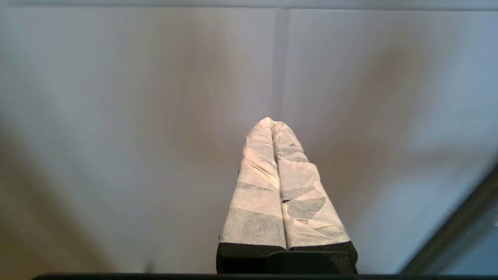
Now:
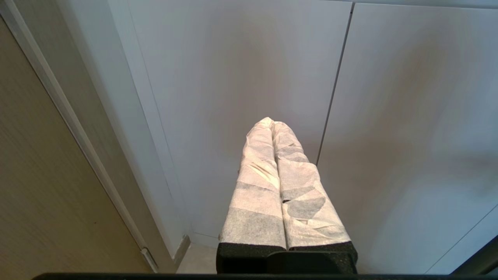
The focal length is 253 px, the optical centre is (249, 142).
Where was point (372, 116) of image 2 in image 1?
[320, 127]
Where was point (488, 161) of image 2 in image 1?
[434, 159]
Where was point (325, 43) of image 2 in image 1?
[262, 54]
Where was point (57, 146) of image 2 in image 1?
out of view
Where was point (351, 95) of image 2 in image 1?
[296, 107]
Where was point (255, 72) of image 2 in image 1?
[189, 91]
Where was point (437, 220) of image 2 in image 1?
[395, 218]
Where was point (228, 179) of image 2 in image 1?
[180, 204]
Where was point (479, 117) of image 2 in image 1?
[422, 119]
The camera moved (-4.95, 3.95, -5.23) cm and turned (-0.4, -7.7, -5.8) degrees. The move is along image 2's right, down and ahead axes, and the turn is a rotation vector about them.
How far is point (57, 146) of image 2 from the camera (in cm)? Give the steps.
Match in image 1: out of view, so can't triangulate
Estimated depth ≈ 44.3 cm
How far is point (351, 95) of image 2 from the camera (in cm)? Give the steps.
Match in image 1: (296, 107)
Lens distortion: small
Without the rotation = (296, 107) rotated by (0.4, 7.7, 5.8) degrees = (336, 111)
Shift in y = 111 − 95 = 16 px
Pixels from centre = 111 − 142 = -31 px
Depth = (focal length × move down − pixels from centre × move ahead) / shift = (253 × 3.95 − (-31) × (-5.23)) / 16 = (999.35 − 162.13) / 16 = 837.22 / 16 = 52.3 cm
